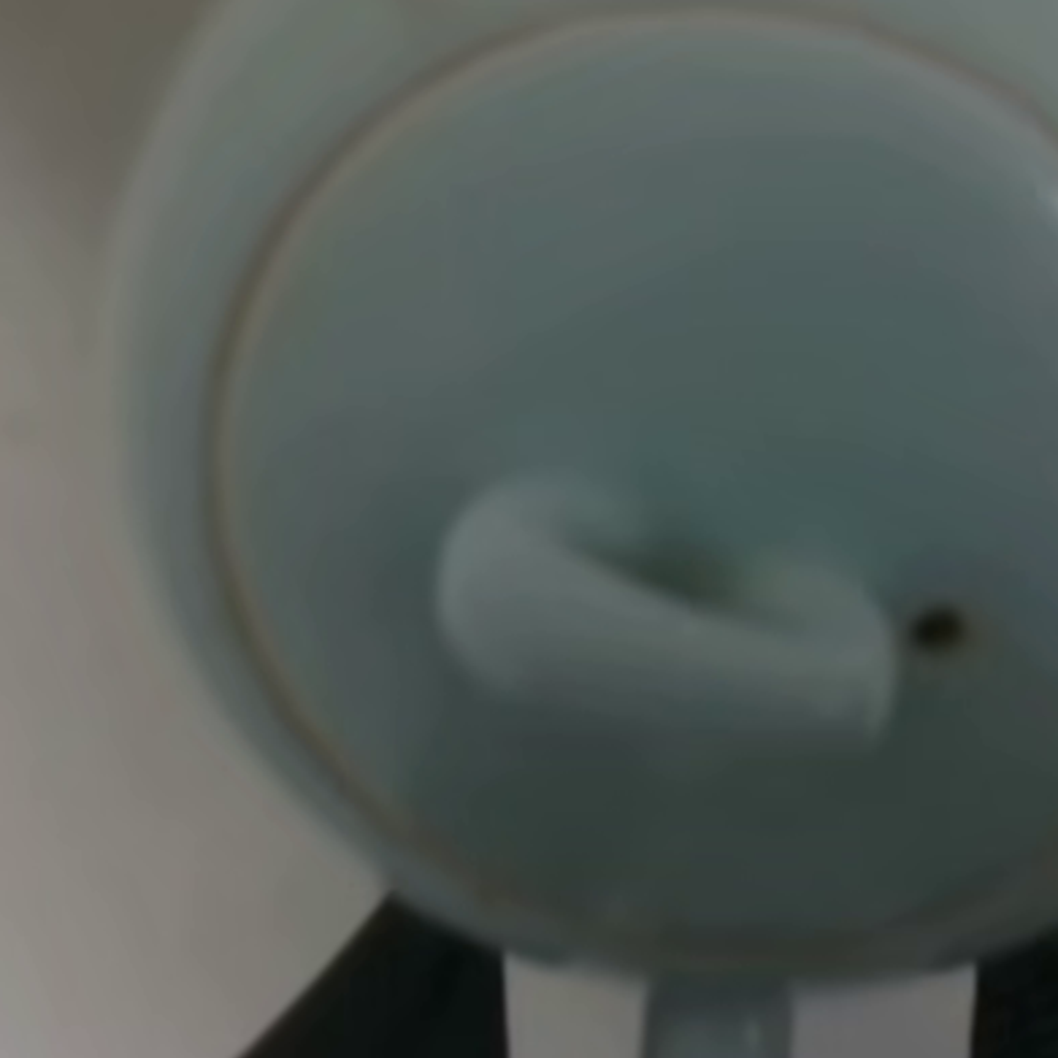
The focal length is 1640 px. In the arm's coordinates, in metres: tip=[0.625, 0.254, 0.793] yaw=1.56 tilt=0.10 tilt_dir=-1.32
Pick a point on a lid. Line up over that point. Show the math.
Lid: at (710, 453)
Going straight down, the gripper lands at: (777, 638)
Offset right in the image ≈ 0.000 m
Offset up in the image ≈ 0.050 m
Image right, in the arm's axes = (cos(yaw), sin(yaw)) = (cos(1.56), sin(1.56)) = (0.011, 1.000)
Image up, in the arm's axes = (-sin(yaw), cos(yaw)) = (-1.000, 0.011)
Move = offset right * image right + offset up * image up = 0.000 * (0.011, 1.000) + 0.050 * (-1.000, 0.011) = (-0.050, 0.001) m
Goal = tip + move = (0.625, 0.254) + (-0.050, 0.001) = (0.575, 0.255) m
Length of the move = sqrt((-0.050)^2 + 0.001^2) = 0.050 m
Already lined up (within 0.02 m)? 0.050 >= 0.02, so no
